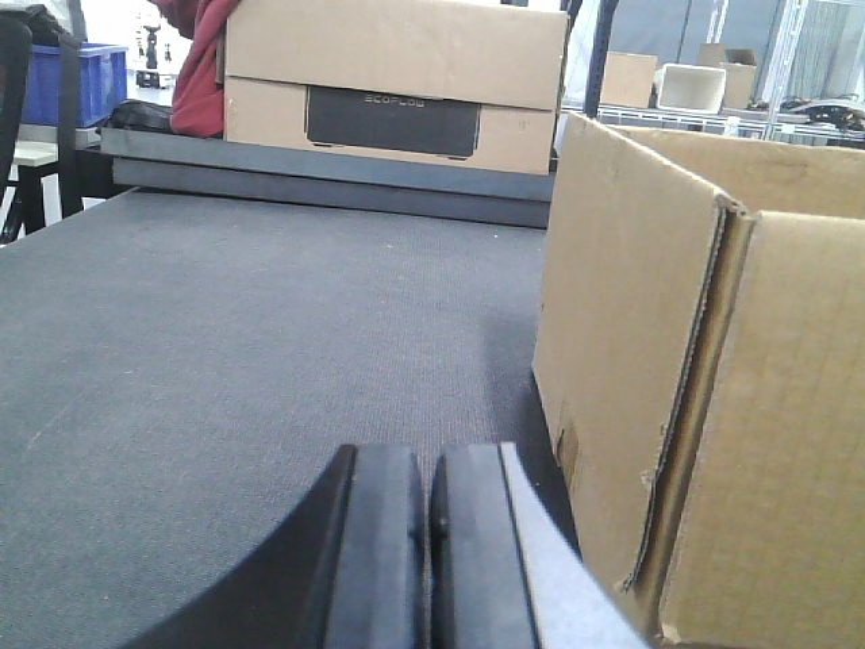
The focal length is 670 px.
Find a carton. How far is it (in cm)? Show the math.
Position in the image: (442, 81)
Endpoints: (225, 58), (557, 93)
Size in pixels = sqrt((557 - 225)^2 + (93 - 58)^2) = 334 px
Physical size: about 45.6 cm
Depth = focal length * physical size / size in pixels = 670 * 45.6 / 334 = 91.5 cm
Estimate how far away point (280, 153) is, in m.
0.926
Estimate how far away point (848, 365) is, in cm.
20.7
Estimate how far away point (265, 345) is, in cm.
54.8
